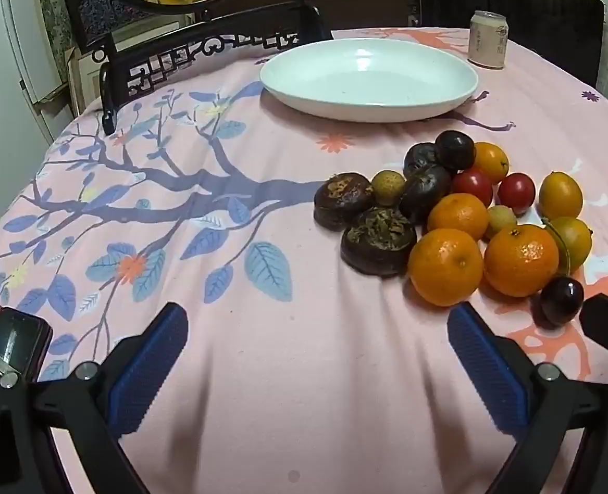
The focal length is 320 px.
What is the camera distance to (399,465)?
4.38 inches

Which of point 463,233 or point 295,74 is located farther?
point 295,74

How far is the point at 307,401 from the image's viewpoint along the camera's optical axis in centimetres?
13.8

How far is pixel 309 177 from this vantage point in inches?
9.54

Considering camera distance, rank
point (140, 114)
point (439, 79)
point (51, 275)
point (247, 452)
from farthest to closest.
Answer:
point (140, 114) > point (439, 79) > point (51, 275) > point (247, 452)

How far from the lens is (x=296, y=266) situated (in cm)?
18.9

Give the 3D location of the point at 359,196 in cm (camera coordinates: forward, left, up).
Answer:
(19.3, -3.4, 3.1)

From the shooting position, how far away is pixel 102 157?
322 millimetres

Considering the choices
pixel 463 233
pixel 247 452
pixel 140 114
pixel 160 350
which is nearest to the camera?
pixel 160 350

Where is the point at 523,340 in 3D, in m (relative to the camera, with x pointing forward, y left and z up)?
(0.138, -0.116, -0.054)

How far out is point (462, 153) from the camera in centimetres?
18.8

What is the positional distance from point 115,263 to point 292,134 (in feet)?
0.63

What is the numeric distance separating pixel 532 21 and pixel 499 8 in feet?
1.31

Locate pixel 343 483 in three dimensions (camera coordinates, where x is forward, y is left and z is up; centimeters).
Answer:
(11.0, -1.5, -10.3)

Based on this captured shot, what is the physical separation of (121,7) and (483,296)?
5.100ft

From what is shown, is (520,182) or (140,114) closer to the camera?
(520,182)

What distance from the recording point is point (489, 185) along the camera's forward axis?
0.19m

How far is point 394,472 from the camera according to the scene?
0.11 meters

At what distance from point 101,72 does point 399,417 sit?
1.698 ft

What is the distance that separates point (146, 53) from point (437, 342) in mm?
512

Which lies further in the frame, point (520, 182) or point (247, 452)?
point (520, 182)

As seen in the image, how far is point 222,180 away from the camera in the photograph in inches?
9.82

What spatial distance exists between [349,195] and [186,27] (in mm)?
411
